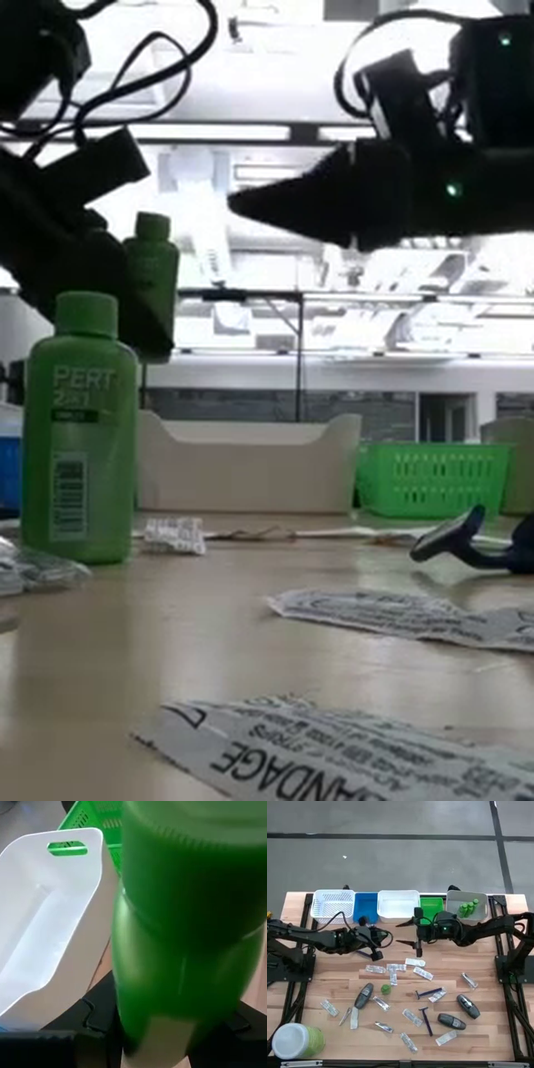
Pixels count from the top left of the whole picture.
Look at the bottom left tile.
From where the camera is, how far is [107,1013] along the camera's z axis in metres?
0.07

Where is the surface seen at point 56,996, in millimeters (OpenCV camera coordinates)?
(-63, 51, 215)

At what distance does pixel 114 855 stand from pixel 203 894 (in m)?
0.26

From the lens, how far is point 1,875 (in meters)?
0.30

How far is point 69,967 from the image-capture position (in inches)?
8.88

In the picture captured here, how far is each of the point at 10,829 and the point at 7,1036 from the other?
10.407 feet

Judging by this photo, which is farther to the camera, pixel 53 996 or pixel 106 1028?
pixel 53 996

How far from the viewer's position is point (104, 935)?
0.27 m

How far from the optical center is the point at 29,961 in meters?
0.30

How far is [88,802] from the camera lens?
1.215ft

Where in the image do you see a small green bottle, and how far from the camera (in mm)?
(191, 925), 41 mm

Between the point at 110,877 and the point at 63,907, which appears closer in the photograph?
the point at 110,877

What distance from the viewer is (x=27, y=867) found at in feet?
1.06

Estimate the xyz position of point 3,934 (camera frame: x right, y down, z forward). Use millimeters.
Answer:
(-155, 0, 311)

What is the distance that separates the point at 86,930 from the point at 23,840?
14.9 centimetres

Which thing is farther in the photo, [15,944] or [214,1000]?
[15,944]

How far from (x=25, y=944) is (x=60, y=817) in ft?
8.11

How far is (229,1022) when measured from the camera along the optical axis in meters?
0.06
